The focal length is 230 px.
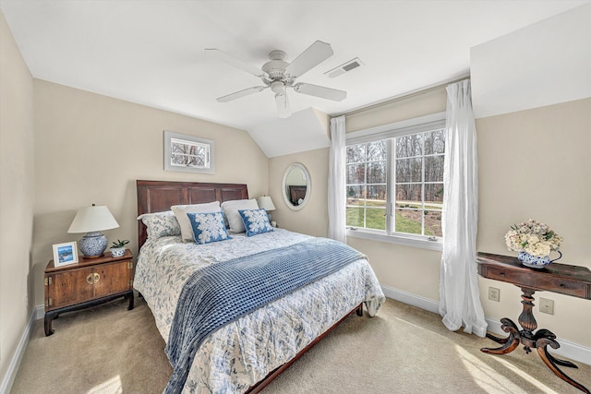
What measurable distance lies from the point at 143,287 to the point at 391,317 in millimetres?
2744

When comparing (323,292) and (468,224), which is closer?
(323,292)

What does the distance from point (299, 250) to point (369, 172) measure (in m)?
1.68

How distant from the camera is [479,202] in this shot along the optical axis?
90.0 inches

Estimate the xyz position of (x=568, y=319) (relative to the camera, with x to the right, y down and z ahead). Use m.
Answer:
(2.29, 1.03, 1.89)

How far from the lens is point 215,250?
7.43 feet

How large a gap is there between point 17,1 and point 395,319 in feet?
13.0

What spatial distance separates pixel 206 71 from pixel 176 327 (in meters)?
2.24

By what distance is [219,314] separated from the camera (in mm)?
1340

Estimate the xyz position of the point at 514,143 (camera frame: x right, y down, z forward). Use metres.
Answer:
(2.05, -0.50, 2.10)

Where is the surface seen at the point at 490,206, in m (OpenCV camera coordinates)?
(1.93, 0.09, 2.23)

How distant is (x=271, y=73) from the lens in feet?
6.25

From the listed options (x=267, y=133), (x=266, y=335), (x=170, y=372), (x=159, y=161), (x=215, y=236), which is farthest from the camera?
(x=267, y=133)

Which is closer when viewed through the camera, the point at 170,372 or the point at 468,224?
the point at 170,372

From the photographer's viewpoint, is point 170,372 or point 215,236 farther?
point 215,236

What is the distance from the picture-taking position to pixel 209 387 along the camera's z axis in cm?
119

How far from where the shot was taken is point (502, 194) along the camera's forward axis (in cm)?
217

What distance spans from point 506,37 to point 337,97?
133 centimetres

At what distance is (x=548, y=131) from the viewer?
6.40 ft

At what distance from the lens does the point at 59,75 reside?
234 cm

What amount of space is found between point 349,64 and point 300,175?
215cm

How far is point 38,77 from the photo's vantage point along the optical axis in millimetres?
2402

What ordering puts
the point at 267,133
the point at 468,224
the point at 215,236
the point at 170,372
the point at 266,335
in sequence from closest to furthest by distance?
1. the point at 266,335
2. the point at 170,372
3. the point at 468,224
4. the point at 215,236
5. the point at 267,133
